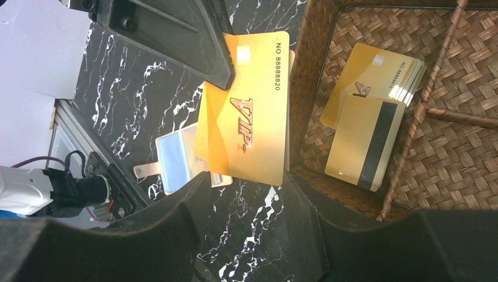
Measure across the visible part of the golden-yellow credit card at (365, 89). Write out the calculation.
Actual size: about 4.7 cm
Edge pixels: (339, 77), (383, 98)
Size in pixels = sqrt((383 - 339)^2 + (98 - 77)^2) = 49 px
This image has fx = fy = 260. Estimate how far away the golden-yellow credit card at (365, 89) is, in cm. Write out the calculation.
Distance = focal length * actual size / size in pixels = 260 * 4.7 / 49 = 24.9 cm
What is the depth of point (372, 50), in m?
0.242
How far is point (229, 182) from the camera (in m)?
0.372
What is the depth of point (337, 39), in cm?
28.2
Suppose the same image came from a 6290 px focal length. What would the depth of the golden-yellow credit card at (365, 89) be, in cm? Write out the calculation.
Distance = focal length * actual size / size in pixels = 6290 * 4.7 / 49 = 603.3 cm
